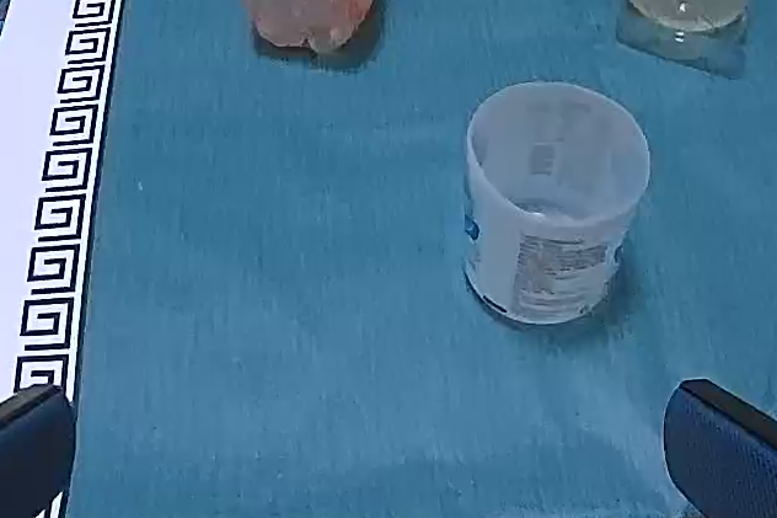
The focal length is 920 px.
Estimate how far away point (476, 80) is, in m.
0.421
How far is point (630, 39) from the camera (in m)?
0.433
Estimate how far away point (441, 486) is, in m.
0.315
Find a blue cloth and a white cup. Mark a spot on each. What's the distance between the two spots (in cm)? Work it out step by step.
Blue cloth: pixel (295, 363), depth ≈ 34.4 cm
White cup: pixel (561, 164), depth ≈ 32.1 cm
Offset across the image ≈ 12.2 cm
Depth offset = 34.4 - 32.1 = 2.3 cm
Total distance = √(offset across the image² + depth offset²) = √(12.2² + 2.3²) = 12.4 cm
